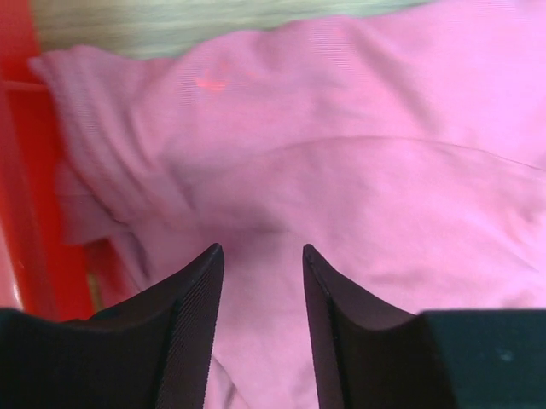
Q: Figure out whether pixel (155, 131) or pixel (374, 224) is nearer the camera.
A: Pixel (155, 131)
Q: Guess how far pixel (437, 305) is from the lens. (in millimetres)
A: About 188 millimetres
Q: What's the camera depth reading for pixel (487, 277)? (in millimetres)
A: About 191 millimetres
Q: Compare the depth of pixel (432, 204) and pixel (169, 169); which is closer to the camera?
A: Pixel (169, 169)
